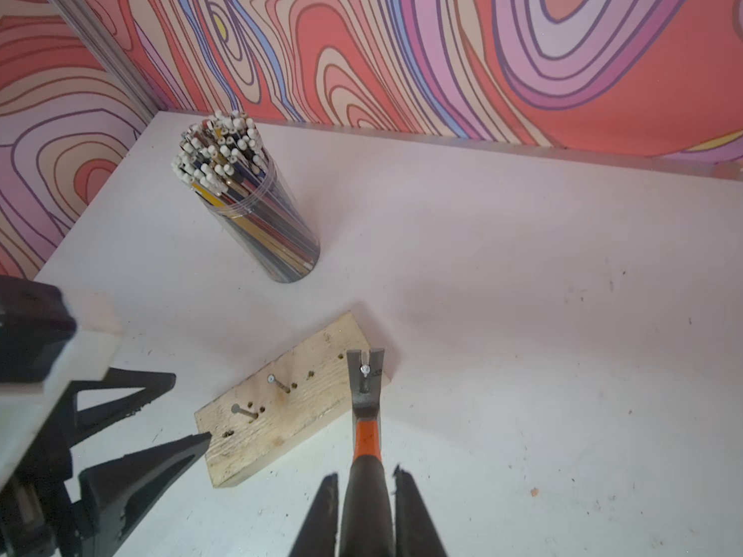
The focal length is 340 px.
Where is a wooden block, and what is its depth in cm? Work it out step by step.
Location: (248, 441)
Endpoints: (261, 368), (307, 437)
Apparent span = √((307 - 261)² + (437 - 368)²) = 83 px
Real span ≈ 8.6 cm
Depth = focal length · real span / apparent span = 340 · 8.6 / 83 = 35.2 cm
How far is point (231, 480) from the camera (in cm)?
34.2
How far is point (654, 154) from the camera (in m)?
0.443
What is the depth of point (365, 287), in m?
0.434
